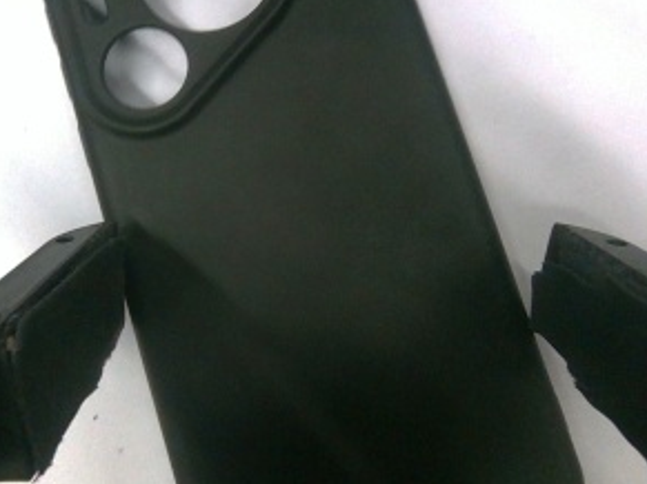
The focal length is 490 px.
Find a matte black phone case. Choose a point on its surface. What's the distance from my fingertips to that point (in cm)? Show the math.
Where the fingertips would meet: pixel (317, 249), depth: about 11.2 cm
Matte black phone case: pixel (343, 365), depth: about 8.6 cm
Forward = object depth - fingertip depth = 8.6 - 11.2 = -2.6 cm
Right of the fingertips: about 0.3 cm
Down from the fingertips: about 1.9 cm
Distance = sqrt(forward^2 + right^2 + down^2) = sqrt((-2.6)^2 + 0.3^2 + 1.9^2) = 3.2 cm
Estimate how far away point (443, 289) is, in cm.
8.5
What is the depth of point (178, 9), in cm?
10.8
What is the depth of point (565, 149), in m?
0.107
